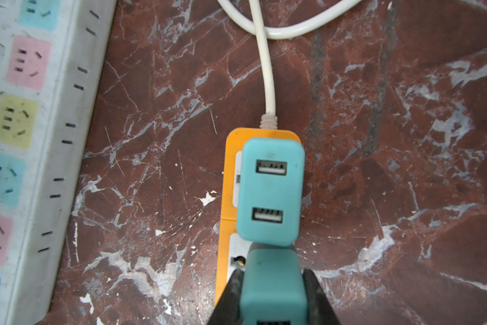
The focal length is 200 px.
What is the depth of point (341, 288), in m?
0.149
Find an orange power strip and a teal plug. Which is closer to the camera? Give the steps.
Orange power strip: pixel (228, 146), depth ≈ 12.9 cm
Teal plug: pixel (272, 295), depth ≈ 6.9 cm
Comparison: 6.9 < 12.9
Closer: teal plug
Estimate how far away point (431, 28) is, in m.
0.144
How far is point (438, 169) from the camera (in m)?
0.143
